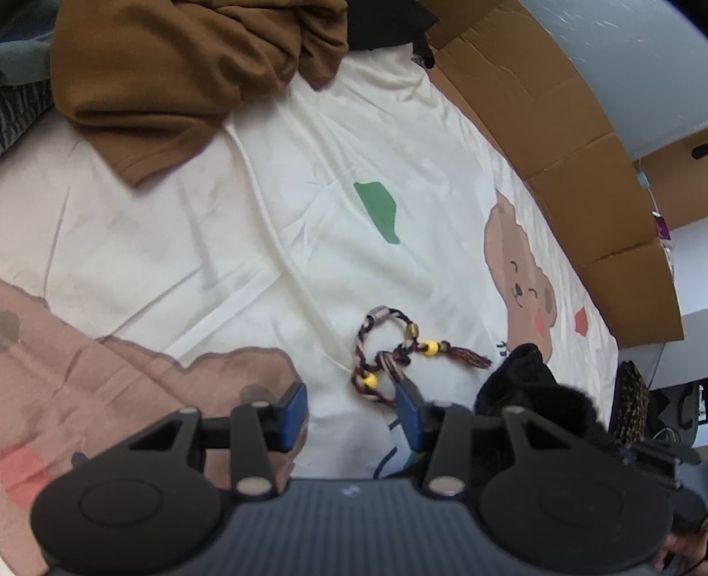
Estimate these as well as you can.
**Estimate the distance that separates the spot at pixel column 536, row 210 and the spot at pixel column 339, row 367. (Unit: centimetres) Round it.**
47

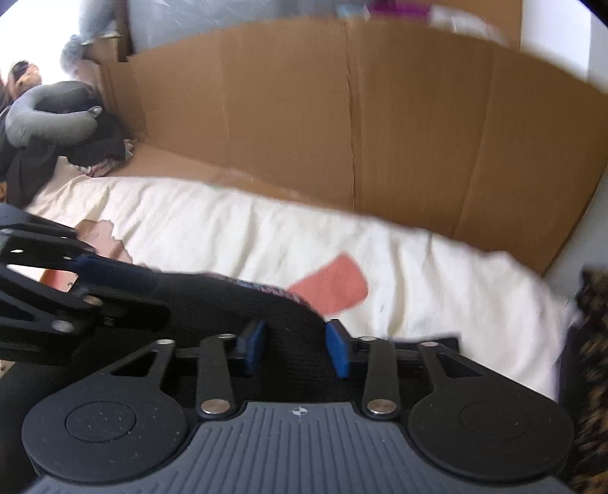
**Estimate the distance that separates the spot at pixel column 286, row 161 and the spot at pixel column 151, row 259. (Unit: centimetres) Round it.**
20

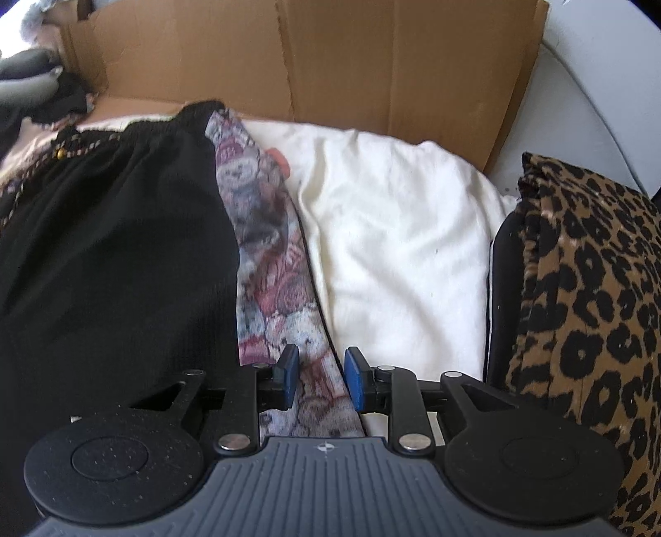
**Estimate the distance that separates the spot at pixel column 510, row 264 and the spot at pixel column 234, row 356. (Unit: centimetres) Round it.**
18

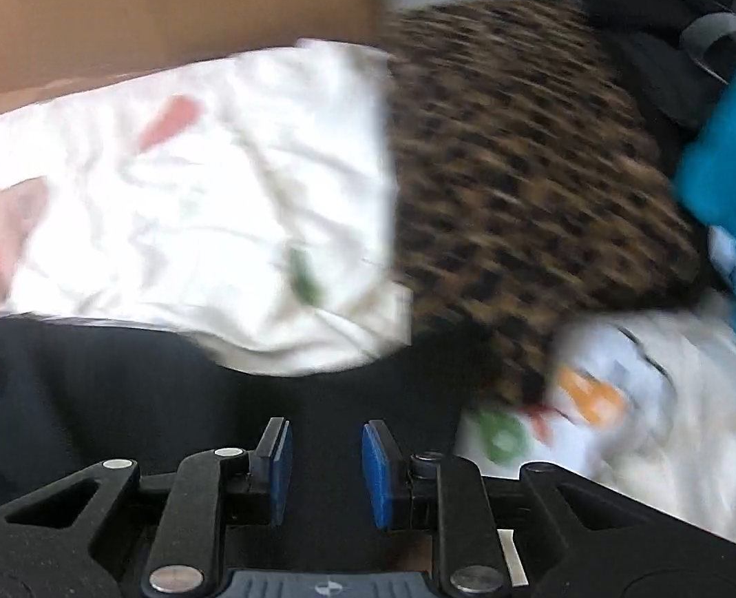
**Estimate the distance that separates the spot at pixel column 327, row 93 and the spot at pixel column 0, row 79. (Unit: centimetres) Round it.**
52

